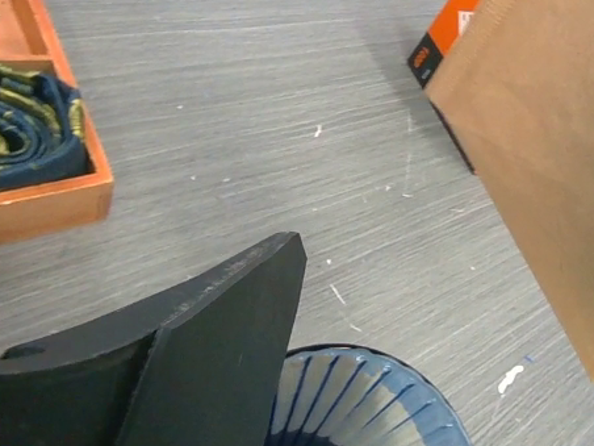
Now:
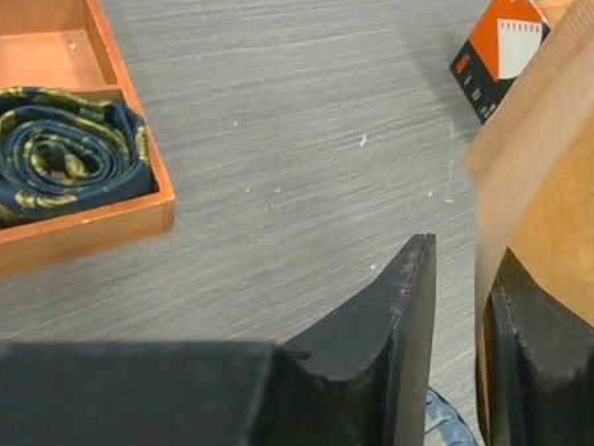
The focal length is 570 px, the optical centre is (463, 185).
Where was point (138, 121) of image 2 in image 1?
[72, 94]
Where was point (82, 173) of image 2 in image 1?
[3, 150]
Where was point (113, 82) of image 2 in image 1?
[42, 52]
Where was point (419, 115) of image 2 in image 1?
[376, 107]
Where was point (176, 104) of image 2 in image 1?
[114, 84]
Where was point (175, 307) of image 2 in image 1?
[109, 302]
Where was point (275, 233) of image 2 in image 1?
[223, 224]
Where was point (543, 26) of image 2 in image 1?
hidden
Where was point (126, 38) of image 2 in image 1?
[58, 11]
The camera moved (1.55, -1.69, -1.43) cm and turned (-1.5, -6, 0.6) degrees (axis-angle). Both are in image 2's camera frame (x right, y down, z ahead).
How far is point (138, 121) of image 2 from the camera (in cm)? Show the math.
Same point in image 1: (72, 94)
Lens distortion: small
Corrected for the turn = (72, 94) rotated by (1.5, 6, -0.6) degrees = (152, 88)
Shift in y = 88 − 121 = -33 px
Pixels from centre = 88 − 185 = -97 px
Depth = (focal length × move down − pixels from centre × move ahead) ÷ shift = (570 × (-1.69) − (-97) × (-1.43)) ÷ (-33) = (-963.3 − 138.71) ÷ (-33) = -1102.01 ÷ (-33) = 33.4 cm
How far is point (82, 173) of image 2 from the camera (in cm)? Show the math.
Same point in image 1: (3, 150)
Lens distortion: too large to triangulate
Depth ≈ 33.3 cm
